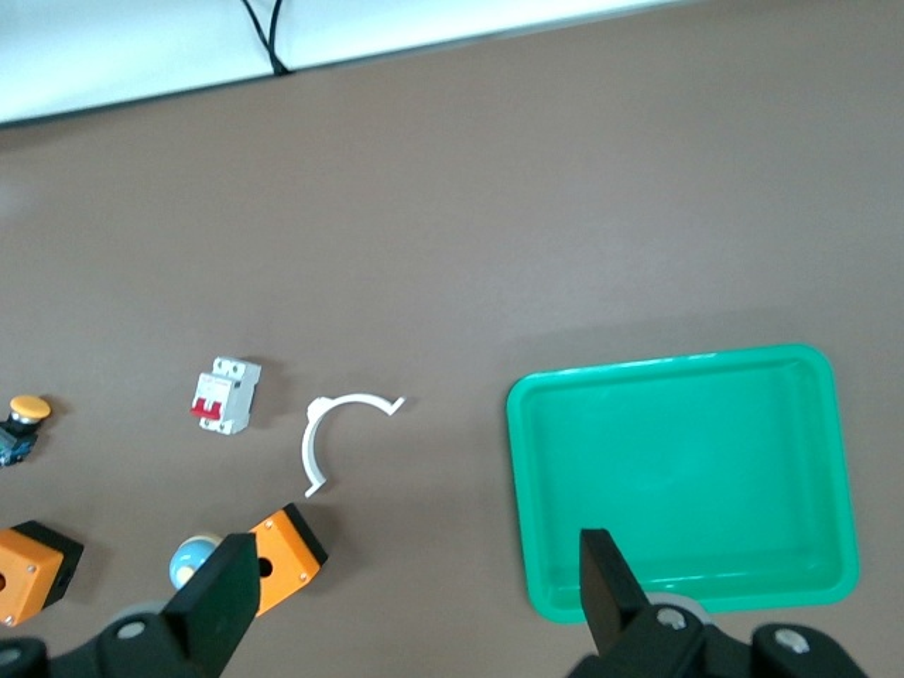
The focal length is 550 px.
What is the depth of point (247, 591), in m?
0.14
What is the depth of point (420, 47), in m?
0.61
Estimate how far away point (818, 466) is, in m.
0.55
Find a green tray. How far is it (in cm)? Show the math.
Location: (832, 425)
Edge pixels: (517, 507), (847, 469)
Apparent size = √((847 - 517)² + (507 - 469)²) = 332 px
Actual size ≈ 33.2 cm
Distance from the camera = focal length × actual size / apparent size = 550 × 33.2 / 332 = 55.0 cm
